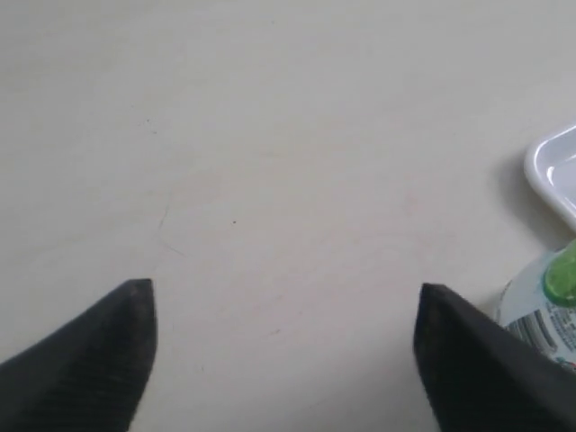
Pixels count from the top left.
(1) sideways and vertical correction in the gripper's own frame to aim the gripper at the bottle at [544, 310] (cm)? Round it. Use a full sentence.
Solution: In the end effector's frame, pointing the fingers straight at the bottle at [544, 310] calls for a shift of 10cm to the right and 3cm down.
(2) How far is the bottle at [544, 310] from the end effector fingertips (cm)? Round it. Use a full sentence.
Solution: The Euclidean distance from the gripper fingertips to the bottle at [544, 310] is 11cm.
